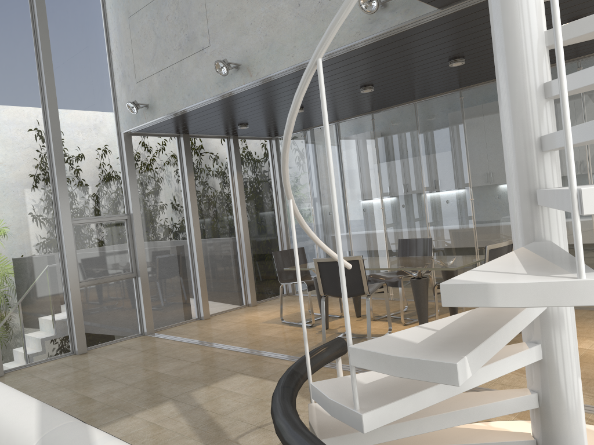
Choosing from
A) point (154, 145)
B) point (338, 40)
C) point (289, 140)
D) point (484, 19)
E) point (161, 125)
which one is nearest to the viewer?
point (289, 140)

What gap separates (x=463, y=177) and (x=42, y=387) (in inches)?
206

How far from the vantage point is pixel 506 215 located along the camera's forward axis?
613 cm

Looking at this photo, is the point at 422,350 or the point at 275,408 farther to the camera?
the point at 275,408

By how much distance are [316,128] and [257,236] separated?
1.98m

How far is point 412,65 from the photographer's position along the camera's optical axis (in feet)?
16.3

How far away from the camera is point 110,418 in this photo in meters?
3.93

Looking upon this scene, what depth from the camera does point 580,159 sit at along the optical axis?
216 inches

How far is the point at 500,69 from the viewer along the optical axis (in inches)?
79.9

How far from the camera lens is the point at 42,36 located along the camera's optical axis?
6.05 meters

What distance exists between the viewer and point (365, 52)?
4.38 metres

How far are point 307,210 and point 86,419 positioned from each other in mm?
4999

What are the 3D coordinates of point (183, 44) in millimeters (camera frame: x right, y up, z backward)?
(-1249, 1948, -5637)

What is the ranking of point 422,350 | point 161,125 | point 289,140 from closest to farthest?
1. point 422,350
2. point 289,140
3. point 161,125

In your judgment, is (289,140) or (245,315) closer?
(289,140)

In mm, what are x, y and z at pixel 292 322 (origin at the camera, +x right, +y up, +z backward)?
(-63, -1274, -6549)

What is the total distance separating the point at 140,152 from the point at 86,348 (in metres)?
2.64

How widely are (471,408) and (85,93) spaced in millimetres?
6105

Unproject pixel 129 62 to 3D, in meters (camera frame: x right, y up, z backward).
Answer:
(-2.11, 2.01, -6.46)

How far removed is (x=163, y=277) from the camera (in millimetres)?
7130

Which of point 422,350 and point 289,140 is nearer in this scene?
point 422,350

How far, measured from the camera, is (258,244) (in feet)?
27.6

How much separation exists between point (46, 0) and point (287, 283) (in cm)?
454
